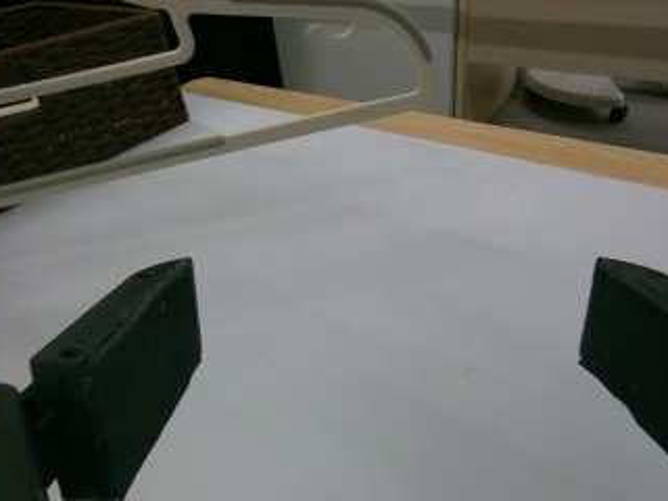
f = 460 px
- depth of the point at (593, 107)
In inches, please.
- 63.6 in.
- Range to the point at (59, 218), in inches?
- 15.9 in.
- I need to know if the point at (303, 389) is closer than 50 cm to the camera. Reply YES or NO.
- YES.
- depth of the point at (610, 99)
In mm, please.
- 1568 mm.
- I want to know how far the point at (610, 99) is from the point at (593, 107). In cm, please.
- 6.0 cm.
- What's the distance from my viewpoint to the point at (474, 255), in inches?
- 11.8 in.
